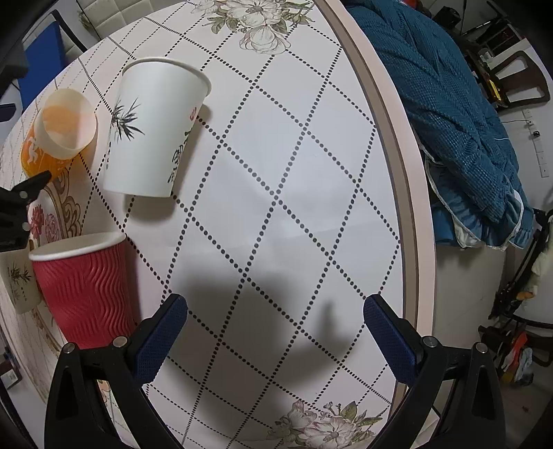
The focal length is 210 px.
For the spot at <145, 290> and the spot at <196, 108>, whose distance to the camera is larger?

spot at <145, 290>

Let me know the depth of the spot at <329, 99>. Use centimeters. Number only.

15.9

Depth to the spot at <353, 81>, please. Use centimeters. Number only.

15.9

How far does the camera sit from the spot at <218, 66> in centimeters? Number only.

15.1

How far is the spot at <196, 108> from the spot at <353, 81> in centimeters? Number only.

15.1

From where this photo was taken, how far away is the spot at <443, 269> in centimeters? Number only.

97.0

